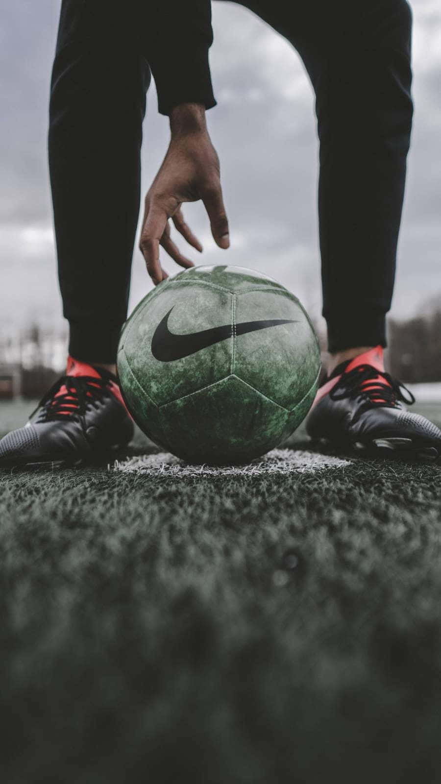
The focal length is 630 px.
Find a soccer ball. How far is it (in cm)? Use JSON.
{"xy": [218, 364], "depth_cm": 66.7}
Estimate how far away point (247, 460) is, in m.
0.73
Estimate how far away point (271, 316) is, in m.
0.69
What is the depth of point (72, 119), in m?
0.92
